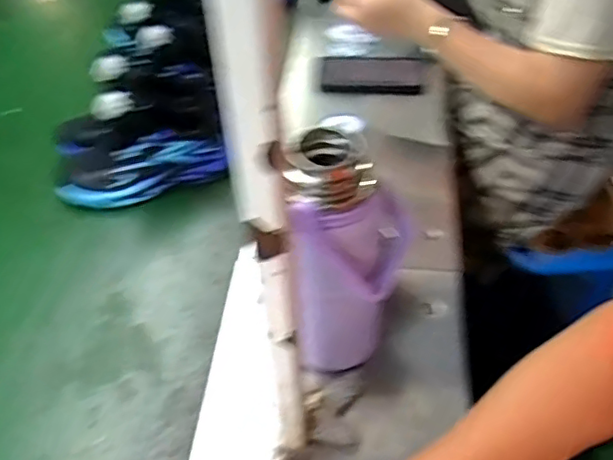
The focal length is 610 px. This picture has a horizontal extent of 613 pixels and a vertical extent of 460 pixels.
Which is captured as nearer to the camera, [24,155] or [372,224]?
[372,224]

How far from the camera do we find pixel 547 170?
844 mm

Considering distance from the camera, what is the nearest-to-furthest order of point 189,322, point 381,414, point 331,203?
point 331,203, point 381,414, point 189,322

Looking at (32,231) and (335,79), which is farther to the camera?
(335,79)

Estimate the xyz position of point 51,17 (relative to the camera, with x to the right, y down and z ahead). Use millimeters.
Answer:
(-451, -377, 1114)

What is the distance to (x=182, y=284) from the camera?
677 millimetres

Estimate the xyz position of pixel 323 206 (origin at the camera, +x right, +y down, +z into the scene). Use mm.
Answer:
(13, -17, 432)

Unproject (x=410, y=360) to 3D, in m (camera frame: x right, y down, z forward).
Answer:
(0.100, 0.125, 0.572)

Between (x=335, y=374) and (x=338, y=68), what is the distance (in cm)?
50.7

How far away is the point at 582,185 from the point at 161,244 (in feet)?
1.94

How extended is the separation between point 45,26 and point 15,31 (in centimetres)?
5.5

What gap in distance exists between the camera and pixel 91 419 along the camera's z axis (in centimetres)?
56.9

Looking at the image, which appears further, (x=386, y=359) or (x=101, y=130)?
(x=101, y=130)

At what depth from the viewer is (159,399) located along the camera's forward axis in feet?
1.90

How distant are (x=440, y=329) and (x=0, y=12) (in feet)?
3.17

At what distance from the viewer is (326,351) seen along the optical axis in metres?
0.57

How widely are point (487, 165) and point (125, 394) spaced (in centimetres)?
57.7

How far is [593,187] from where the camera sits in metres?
0.87

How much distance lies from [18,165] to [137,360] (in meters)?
0.36

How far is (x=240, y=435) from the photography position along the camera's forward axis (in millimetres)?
530

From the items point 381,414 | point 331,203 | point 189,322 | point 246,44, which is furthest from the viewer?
point 189,322

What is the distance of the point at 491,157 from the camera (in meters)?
0.86

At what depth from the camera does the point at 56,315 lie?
65.2cm
